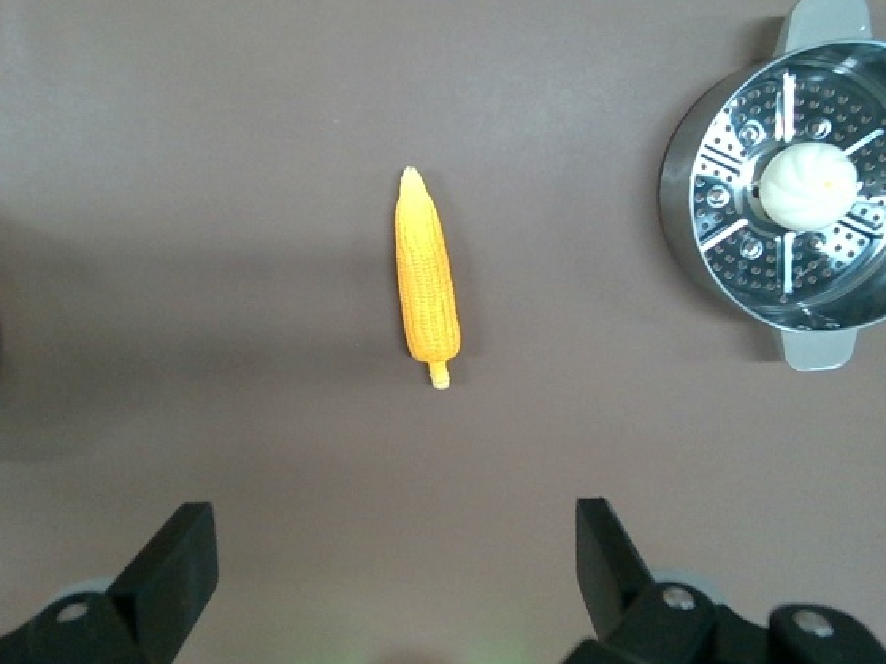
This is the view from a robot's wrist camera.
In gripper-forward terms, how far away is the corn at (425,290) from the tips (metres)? About 0.396 metres.
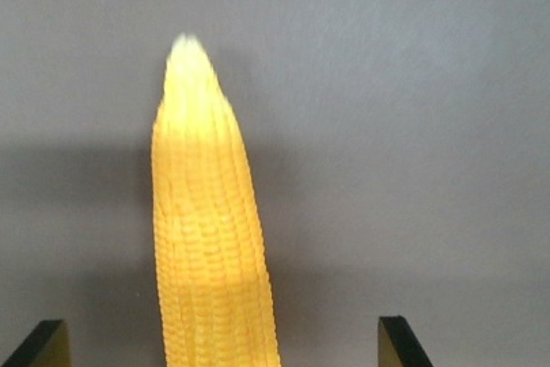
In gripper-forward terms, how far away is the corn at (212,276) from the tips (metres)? About 0.046 metres.
